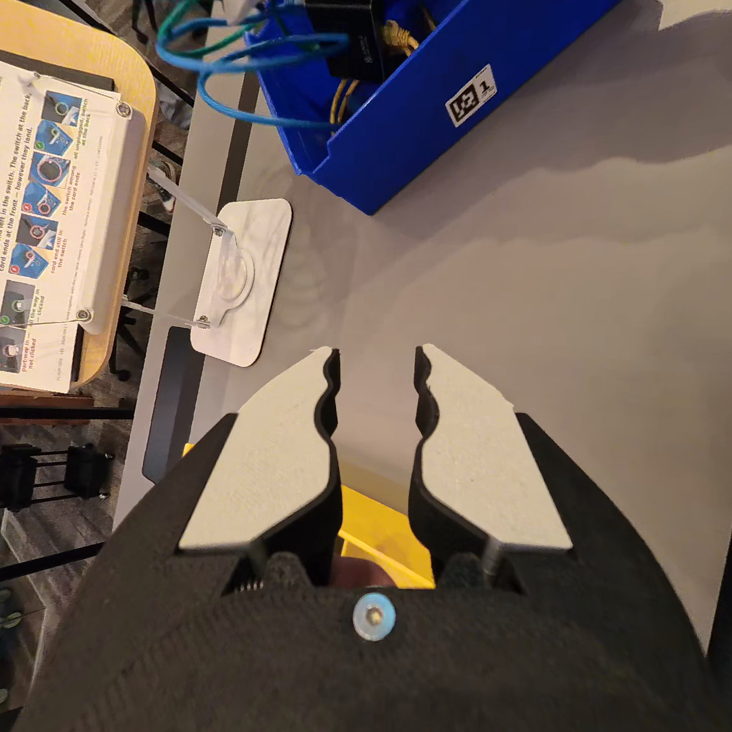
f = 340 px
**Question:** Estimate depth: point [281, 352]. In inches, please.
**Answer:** 17.0 in

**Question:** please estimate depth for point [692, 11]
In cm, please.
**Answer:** 24.0 cm

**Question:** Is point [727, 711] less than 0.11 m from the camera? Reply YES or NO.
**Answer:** NO

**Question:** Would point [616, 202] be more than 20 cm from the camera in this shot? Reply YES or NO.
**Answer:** YES

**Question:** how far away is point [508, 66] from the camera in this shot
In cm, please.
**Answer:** 27.9 cm

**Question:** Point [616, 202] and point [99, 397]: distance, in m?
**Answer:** 2.924 m

